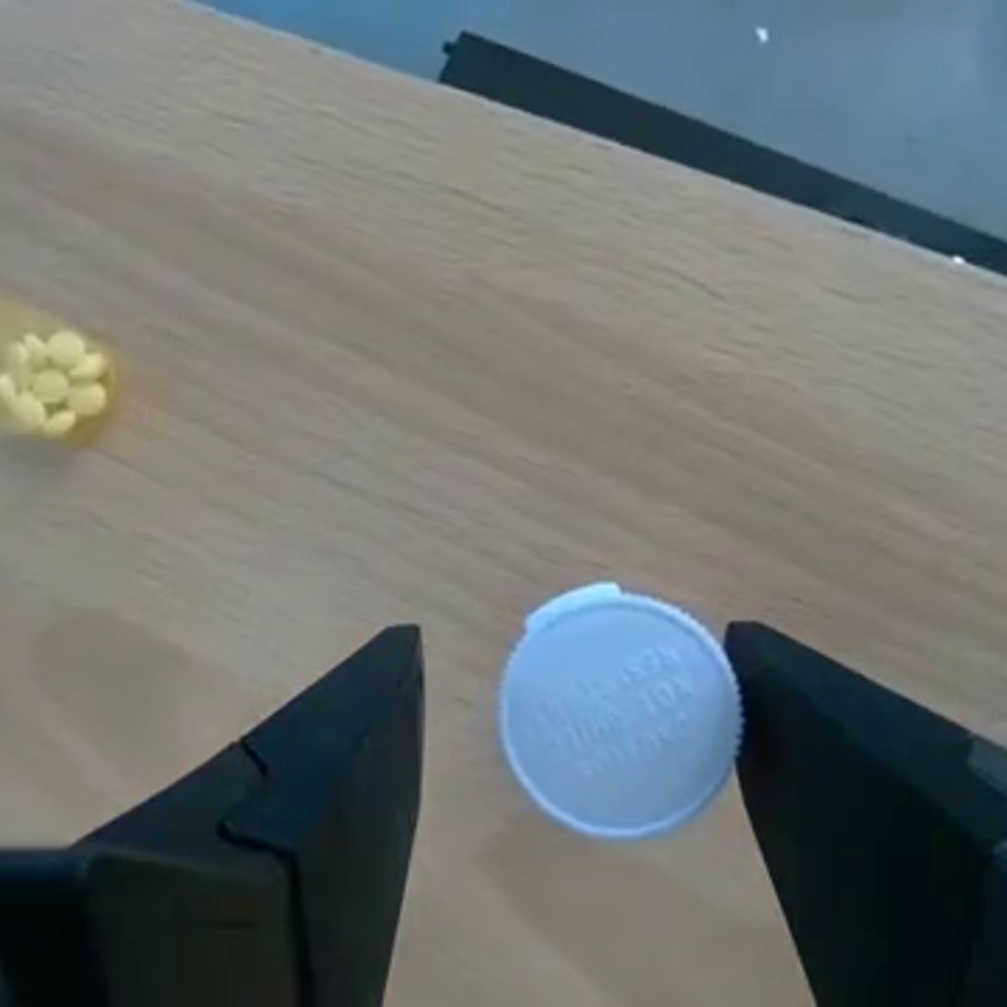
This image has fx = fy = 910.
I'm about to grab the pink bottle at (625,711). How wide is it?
approximately 26 mm
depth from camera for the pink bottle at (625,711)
approximately 96 mm
